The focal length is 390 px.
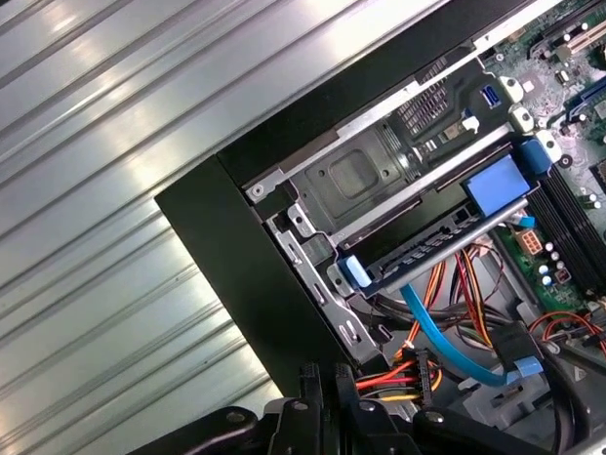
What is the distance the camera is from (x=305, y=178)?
0.35 metres

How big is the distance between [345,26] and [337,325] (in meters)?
0.28

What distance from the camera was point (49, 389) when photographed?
357mm

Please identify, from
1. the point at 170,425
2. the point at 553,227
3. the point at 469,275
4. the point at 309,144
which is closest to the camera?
the point at 309,144

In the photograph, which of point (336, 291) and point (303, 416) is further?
point (336, 291)

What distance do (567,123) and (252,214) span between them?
30.8cm

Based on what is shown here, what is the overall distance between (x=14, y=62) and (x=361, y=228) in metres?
0.36

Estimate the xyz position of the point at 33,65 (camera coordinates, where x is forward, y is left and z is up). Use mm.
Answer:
(351, 246, 148)

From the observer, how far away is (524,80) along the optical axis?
33.3 centimetres

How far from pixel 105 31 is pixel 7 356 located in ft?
1.03

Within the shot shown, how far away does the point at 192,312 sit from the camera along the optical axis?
14.07 inches

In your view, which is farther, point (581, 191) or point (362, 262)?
point (581, 191)

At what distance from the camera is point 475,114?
0.22 meters

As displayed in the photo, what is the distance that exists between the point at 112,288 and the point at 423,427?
1.082 feet

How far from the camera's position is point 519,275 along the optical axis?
343 millimetres

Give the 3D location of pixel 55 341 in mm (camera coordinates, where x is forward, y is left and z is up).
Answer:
(357, 232, -106)

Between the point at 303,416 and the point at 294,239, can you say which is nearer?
the point at 303,416

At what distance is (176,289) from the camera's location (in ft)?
1.17

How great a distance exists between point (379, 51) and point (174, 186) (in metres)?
0.11

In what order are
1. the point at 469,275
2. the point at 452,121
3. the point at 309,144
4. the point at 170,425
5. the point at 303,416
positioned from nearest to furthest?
the point at 303,416 → the point at 309,144 → the point at 452,121 → the point at 469,275 → the point at 170,425

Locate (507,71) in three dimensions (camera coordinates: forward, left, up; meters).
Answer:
(0.332, -0.178, 0.135)

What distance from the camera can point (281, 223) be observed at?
0.622ft

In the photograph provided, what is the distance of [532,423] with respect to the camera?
32.5 cm
